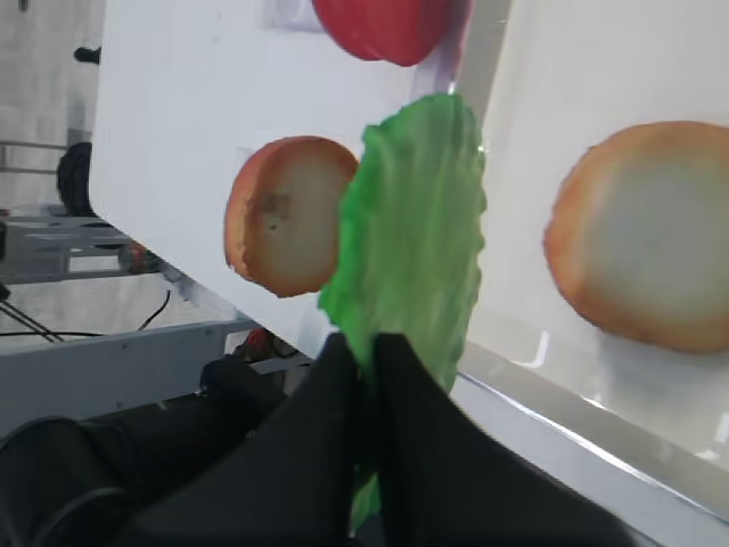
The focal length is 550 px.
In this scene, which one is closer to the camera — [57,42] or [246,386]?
[246,386]

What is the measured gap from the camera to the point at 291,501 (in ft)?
0.198

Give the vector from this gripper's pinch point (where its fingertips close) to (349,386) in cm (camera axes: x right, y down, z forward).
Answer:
(-0.3, -0.3, -2.8)

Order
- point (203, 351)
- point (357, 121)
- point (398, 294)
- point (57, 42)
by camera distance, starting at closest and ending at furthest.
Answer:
1. point (398, 294)
2. point (357, 121)
3. point (203, 351)
4. point (57, 42)

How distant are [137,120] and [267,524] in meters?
0.567

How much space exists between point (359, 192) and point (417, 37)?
0.205m

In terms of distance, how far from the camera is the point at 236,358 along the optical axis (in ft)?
1.579

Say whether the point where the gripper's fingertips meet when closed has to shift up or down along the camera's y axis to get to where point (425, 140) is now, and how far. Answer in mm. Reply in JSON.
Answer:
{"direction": "up", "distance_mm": 52}

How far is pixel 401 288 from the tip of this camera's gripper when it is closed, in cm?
2.0

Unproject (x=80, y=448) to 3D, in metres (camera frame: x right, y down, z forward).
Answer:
(-0.188, 0.126, 0.366)

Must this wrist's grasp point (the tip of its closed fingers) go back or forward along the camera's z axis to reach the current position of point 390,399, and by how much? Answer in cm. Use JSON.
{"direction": "back", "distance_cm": 3.2}

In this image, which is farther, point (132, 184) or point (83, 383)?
point (83, 383)

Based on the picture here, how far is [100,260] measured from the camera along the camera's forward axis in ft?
4.617

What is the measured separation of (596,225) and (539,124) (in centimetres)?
6.7

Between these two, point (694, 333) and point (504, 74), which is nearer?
point (694, 333)

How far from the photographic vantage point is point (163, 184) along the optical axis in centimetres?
52.7

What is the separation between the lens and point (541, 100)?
0.284 metres

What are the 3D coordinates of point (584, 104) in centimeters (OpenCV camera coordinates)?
(10.4, -7.3, 27.0)

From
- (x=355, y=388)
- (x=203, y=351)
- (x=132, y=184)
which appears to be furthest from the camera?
(x=203, y=351)

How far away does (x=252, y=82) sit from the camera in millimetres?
434

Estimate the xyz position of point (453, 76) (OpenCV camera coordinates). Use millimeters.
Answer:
(44, -92, 286)

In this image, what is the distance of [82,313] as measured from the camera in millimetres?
3182

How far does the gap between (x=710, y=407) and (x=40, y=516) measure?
1.161 ft

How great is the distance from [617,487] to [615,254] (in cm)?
11.4

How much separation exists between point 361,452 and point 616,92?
222 millimetres

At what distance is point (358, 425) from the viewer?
105mm

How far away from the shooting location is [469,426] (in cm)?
8.1
